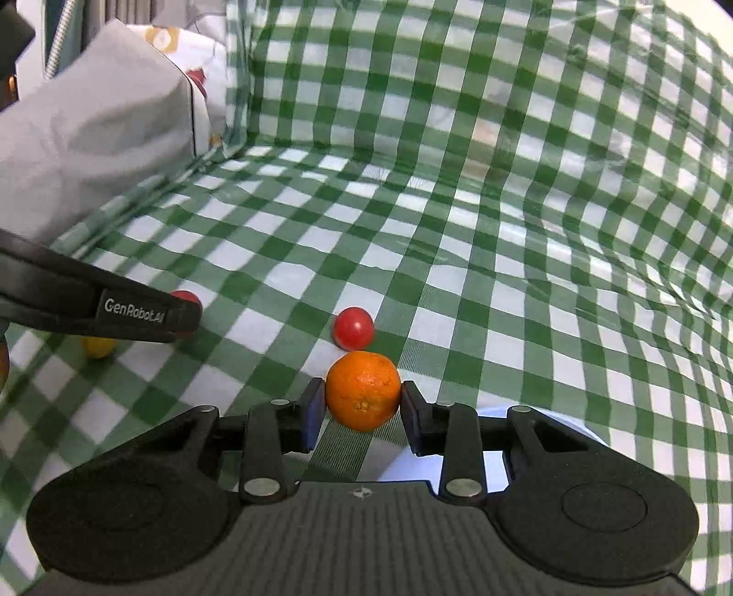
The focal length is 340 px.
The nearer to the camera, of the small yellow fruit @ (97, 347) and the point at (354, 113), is the small yellow fruit @ (97, 347).
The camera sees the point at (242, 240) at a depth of 30.2 cm.
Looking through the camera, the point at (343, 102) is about 40.7 cm away.
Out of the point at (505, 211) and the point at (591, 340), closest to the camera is the point at (591, 340).
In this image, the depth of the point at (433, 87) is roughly 36.8 cm.
